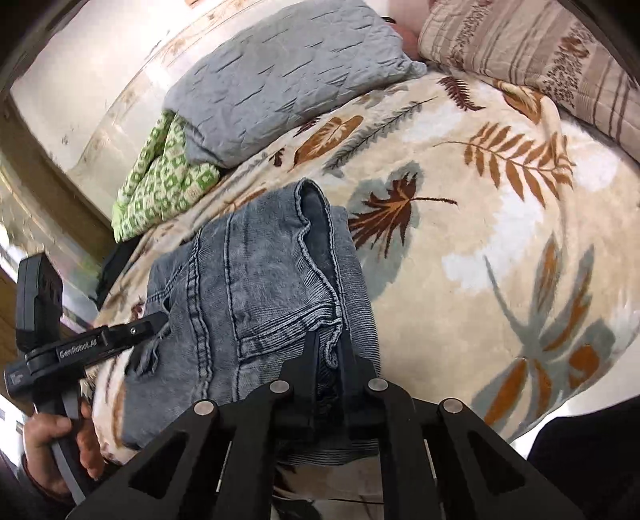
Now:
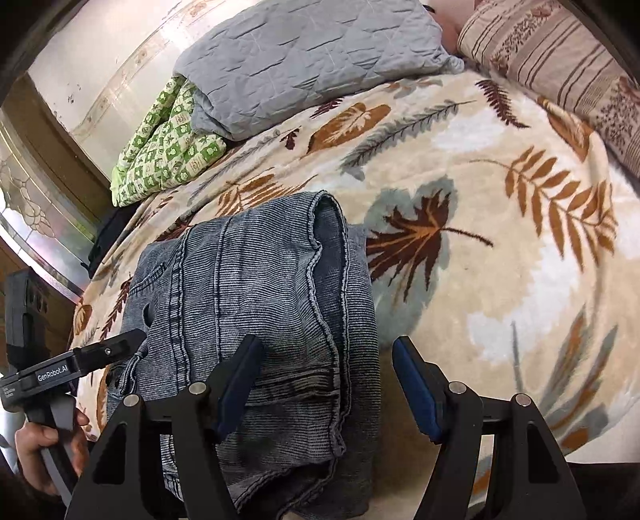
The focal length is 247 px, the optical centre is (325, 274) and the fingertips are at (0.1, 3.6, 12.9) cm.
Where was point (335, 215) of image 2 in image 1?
[318, 197]
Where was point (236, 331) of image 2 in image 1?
[246, 293]
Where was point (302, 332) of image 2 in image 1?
[301, 284]
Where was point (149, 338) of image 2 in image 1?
[170, 319]
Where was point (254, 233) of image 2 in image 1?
[254, 218]
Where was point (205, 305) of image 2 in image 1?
[218, 277]
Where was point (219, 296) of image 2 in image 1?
[228, 267]
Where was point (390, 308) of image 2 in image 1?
[374, 265]
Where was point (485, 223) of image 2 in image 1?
[448, 188]
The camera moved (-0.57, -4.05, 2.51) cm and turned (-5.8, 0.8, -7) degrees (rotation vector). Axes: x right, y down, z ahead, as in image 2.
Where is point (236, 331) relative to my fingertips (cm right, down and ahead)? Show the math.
In image 1: (246, 293)
Lens distortion: small
Without the rotation = (246, 293) rotated by (5.8, -0.8, 7) degrees = (242, 258)
Disparity in y = 258 - 331 = -73 px
Pixels from centre = 258 - 274 = -16 px
Depth = (focal length · move down - pixels from centre · move ahead) / disparity = (247 · (-4.05) - (-16) · 2.51) / (-73) = (-1000.35 - (-40.16)) / (-73) = -960.19 / (-73) = 13.2 cm
Right of the camera ≈ -5.0 cm
Down from the camera ≈ 3.3 cm
From the fingertips = (right, down, depth) - fingertips = (-5.0, 3.3, 13.2) - (0.1, 3.6, 12.9) = (-5.1, -0.3, 0.3) cm
Between the fingers? no
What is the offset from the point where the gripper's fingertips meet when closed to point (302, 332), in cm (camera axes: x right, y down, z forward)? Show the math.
In image 1: (301, 284)
Lens distortion: small
Without the rotation = (301, 284) rotated by (5.8, -0.8, 7) degrees = (298, 256)
Disparity in y = 256 - 332 = -76 px
Pixels from centre = 256 - 274 = -18 px
Depth = (focal length · move down - pixels from centre · move ahead) / disparity = (247 · (-4.05) - (-18) · 2.51) / (-76) = (-1000.35 - (-45.18)) / (-76) = -955.17 / (-76) = 12.6 cm
Right of the camera = (x - centre x) · depth / focal length = (302 - 325) · 12.6 / 247 = -1.2 cm
Down from the camera = (y - centre y) · depth / focal length = (332 - 274) · 12.6 / 247 = 3.0 cm
From the fingertips = (right, down, depth) - fingertips = (-1.2, 3.0, 12.6) - (0.1, 3.6, 12.9) = (-1.3, -0.6, -0.3) cm
Between the fingers? yes
